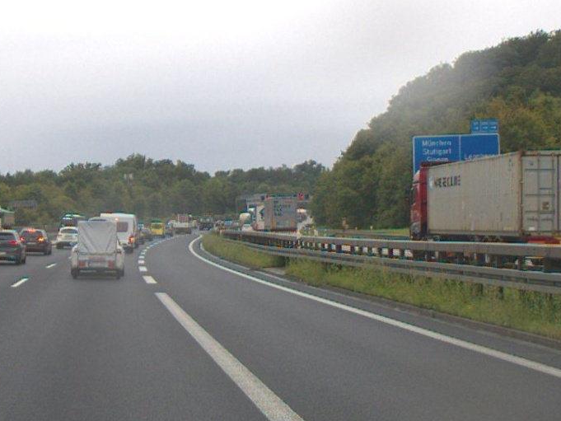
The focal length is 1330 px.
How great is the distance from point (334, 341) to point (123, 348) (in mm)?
3254

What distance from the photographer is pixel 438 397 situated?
12.8 metres

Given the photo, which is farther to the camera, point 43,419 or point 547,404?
point 547,404

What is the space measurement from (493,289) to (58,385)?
563 inches

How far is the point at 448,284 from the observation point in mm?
27038

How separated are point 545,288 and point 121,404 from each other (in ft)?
38.2

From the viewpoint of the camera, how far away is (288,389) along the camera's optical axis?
13.0 meters

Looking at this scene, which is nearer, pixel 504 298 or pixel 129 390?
pixel 129 390

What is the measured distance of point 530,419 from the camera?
1115 cm

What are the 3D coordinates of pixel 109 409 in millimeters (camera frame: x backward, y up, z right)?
(-11429, -1639, -1478)

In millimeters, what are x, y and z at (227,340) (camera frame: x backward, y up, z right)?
(-19120, -1778, -758)

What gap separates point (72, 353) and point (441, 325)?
8304mm

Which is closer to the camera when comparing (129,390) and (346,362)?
(129,390)

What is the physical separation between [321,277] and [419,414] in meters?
28.3

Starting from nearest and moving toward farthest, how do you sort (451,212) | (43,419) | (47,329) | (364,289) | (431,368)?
(43,419)
(431,368)
(47,329)
(364,289)
(451,212)

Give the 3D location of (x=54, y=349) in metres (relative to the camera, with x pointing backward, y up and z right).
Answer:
(-16.98, -1.71, -2.91)

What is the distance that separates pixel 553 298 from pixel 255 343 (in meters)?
5.67

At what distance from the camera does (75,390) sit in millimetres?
12757

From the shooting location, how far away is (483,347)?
728 inches

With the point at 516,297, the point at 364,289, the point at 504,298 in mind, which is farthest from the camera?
the point at 364,289

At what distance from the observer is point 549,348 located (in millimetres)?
18448

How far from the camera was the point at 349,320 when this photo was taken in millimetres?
23894

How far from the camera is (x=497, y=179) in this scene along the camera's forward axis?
1792 inches
